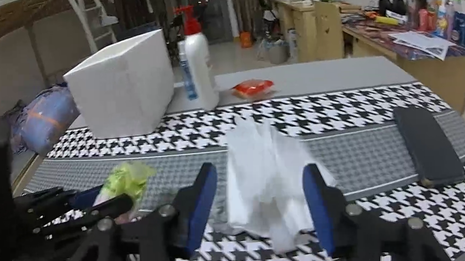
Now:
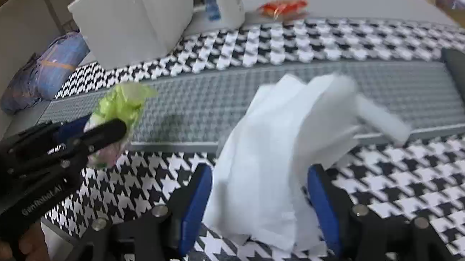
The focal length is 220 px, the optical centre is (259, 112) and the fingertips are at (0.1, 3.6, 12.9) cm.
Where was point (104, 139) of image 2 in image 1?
[117, 211]
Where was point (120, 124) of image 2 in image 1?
[127, 198]
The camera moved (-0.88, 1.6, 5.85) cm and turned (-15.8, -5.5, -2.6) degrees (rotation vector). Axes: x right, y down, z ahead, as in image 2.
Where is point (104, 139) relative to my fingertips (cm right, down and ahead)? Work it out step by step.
In image 1: (117, 211)
Lens distortion: too large to triangulate
Depth ≈ 13.5 cm
Right of the camera ≈ -11.7 cm
Down from the camera ≈ 2.0 cm
From the fingertips = (right, down, depth) - fingertips = (-11.7, 2.0, 13.5) - (0.1, 3.6, 12.9) = (-11.8, -1.6, 0.6) cm
Would the fingertips close on that exact spot? no
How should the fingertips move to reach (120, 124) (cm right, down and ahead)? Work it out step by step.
In image 1: (127, 198)
Lens distortion: too large to triangulate
Depth ≈ 15.0 cm
Right of the camera ≈ -11.1 cm
Down from the camera ≈ 0.9 cm
From the fingertips = (right, down, depth) - fingertips = (-11.1, 0.9, 15.0) - (0.1, 3.6, 12.9) = (-11.2, -2.7, 2.1) cm
Would the fingertips close on that exact spot? no
